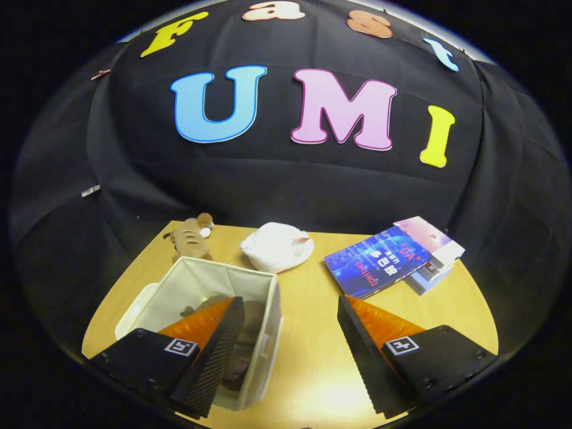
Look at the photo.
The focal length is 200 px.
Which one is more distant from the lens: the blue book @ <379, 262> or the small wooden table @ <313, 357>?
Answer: The blue book.
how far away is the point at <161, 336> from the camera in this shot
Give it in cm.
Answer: Approximately 6.6 centimetres.
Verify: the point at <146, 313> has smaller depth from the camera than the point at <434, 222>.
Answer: Yes.
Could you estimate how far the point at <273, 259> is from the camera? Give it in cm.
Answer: Approximately 45.8 centimetres.
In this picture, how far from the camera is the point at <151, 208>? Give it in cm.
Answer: Approximately 73.2 centimetres.
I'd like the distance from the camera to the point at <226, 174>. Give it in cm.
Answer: Approximately 66.3 centimetres.
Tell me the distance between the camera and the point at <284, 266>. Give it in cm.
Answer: Approximately 47.7 centimetres.
